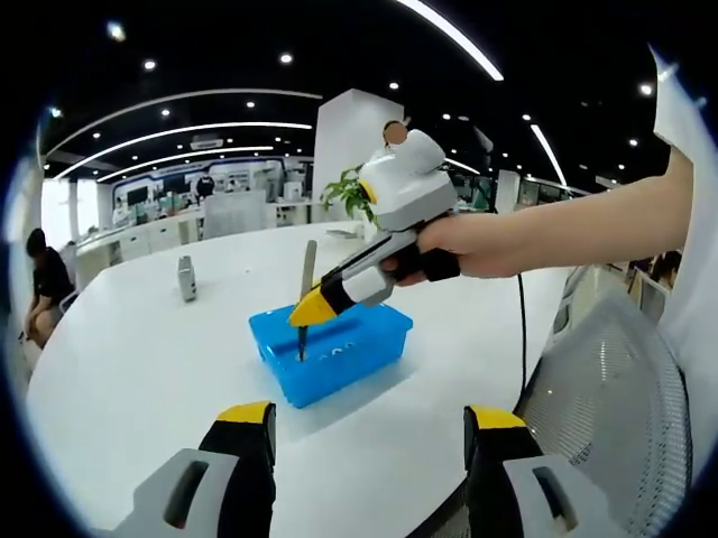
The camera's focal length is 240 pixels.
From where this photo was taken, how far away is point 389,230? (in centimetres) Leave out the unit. 21.9
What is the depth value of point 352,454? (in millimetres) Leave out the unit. 171
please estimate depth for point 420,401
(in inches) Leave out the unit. 9.1
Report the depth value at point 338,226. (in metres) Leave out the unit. 1.120
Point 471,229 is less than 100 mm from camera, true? Nope.
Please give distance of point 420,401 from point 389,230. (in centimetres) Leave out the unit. 18.1
